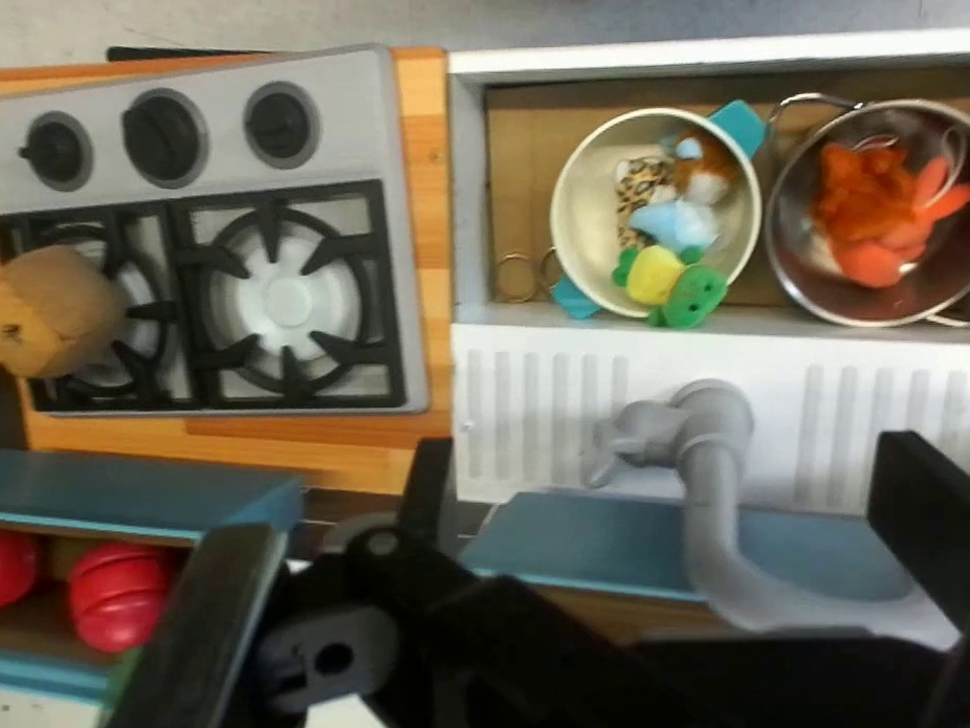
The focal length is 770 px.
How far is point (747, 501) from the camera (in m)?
0.47
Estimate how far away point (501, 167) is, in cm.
53.7
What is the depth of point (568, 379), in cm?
47.7
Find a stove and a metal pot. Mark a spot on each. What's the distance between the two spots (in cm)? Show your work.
Stove: pixel (213, 176), depth ≈ 48.3 cm
Metal pot: pixel (967, 242), depth ≈ 44.9 cm
Gap across the image ≈ 45.7 cm
Depth gap = 48.3 − 44.9 = 3.4 cm
Straight-line distance = √(gap across the image² + depth gap²) = √(45.7² + 3.4²) = 45.8 cm
